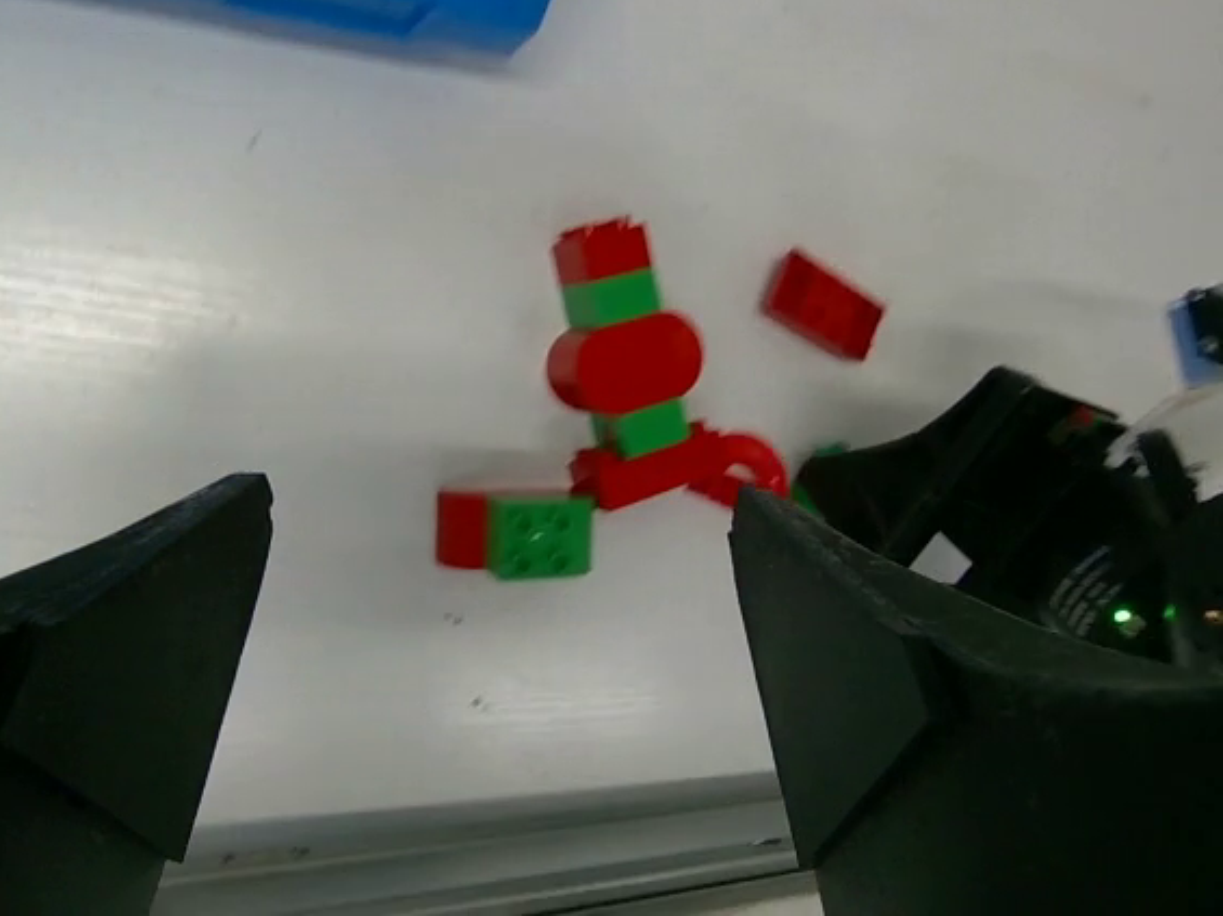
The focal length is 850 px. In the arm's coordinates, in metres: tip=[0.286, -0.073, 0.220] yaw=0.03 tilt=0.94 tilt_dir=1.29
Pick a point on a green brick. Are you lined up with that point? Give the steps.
Green brick: pixel (542, 535)
Spot straight below the gripper: (316, 442)
Gap right in the image ≈ 0.084 m
Gap up in the image ≈ -0.038 m
Image right, in the arm's axes = (cos(yaw), sin(yaw)) = (cos(0.03), sin(0.03)) = (1.000, 0.030)
Image up, in the arm's axes = (-sin(yaw), cos(yaw)) = (-0.030, 1.000)
Move = gap right · image right + gap up · image up = 0.084 · (1.000, 0.030) + (-0.038) · (-0.030, 1.000) = (0.085, -0.035) m
New position = tip + move = (0.286, -0.073) + (0.085, -0.035) = (0.371, -0.108) m
Distance to move = √(0.085² + (-0.035)²) = 0.092 m
Lined up (within 0.02 m)? 0.092 ≥ 0.02, so no
